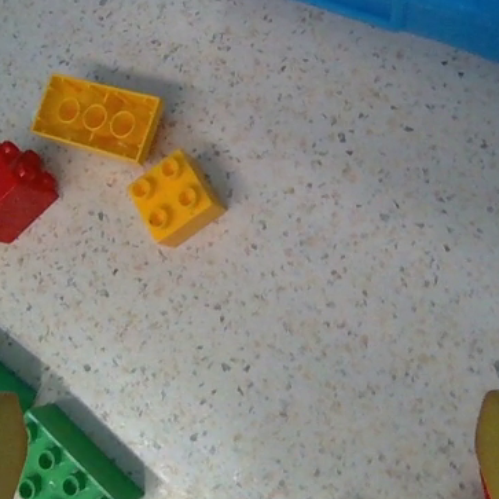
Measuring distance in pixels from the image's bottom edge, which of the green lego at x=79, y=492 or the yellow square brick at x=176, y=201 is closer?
The green lego.
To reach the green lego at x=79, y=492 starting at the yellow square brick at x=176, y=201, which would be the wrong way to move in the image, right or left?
Right.
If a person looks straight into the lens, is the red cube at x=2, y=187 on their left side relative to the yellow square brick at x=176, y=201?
No.
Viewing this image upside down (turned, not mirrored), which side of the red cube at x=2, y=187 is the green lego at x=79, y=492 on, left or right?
Left.
